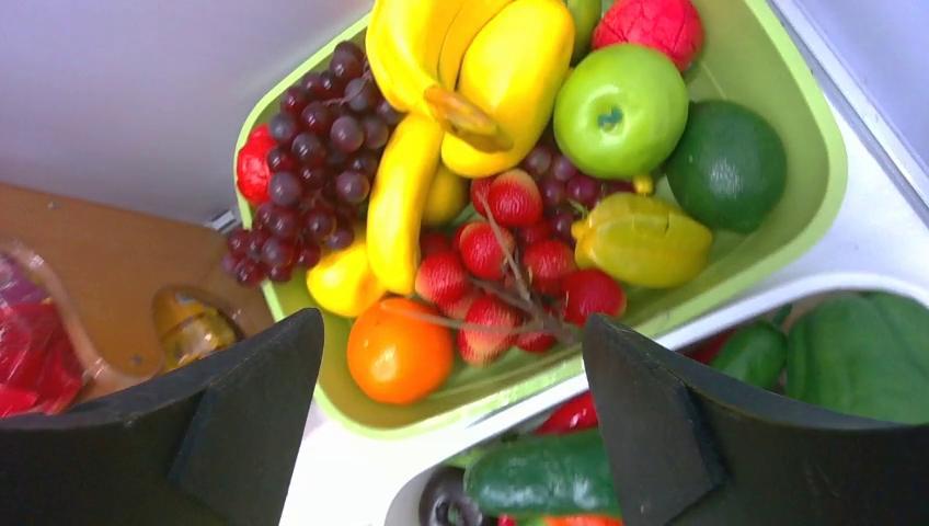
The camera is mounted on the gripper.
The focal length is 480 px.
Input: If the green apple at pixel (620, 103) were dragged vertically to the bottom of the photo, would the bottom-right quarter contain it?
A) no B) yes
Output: B
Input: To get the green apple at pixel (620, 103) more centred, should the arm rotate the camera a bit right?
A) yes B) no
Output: A
